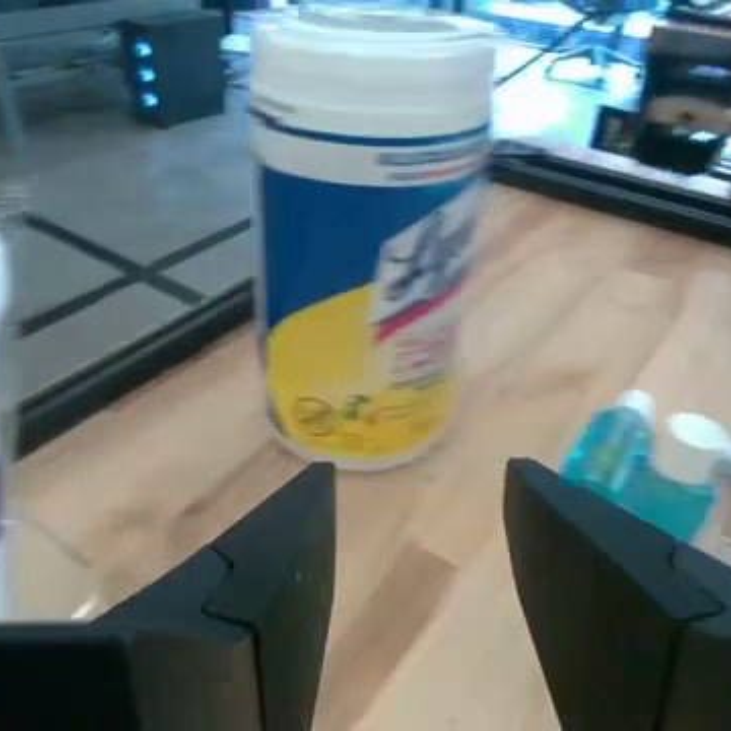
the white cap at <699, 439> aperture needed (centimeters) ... 2.0
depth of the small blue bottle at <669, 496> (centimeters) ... 27.0
